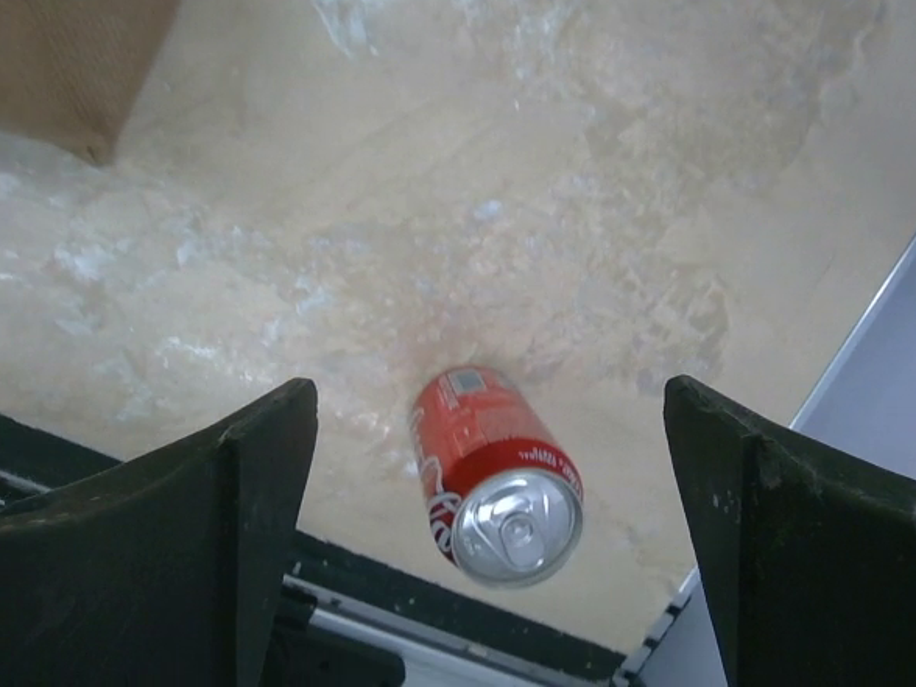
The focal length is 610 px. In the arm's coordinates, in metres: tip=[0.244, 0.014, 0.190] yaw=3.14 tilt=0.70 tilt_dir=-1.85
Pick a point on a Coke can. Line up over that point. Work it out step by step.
Coke can: at (500, 483)
Where the gripper would land: (416, 276)
Offset right in the picture ~ 0.018 m
Offset up in the picture ~ -0.065 m
Picture right, in the arm's axes = (cos(yaw), sin(yaw)) = (cos(3.14), sin(3.14)) = (-1.000, 0.002)
Picture up, in the arm's axes = (-sin(yaw), cos(yaw)) = (-0.002, -1.000)
Move = offset right * picture right + offset up * picture up = 0.018 * (-1.000, 0.002) + (-0.065) * (-0.002, -1.000) = (-0.018, 0.065) m
Target = tip + move = (0.244, 0.014) + (-0.018, 0.065) = (0.226, 0.079) m
Length of the move = sqrt((-0.018)**2 + 0.065**2) = 0.067 m
Lined up already (within 0.02 m)? 0.067 >= 0.02, so no
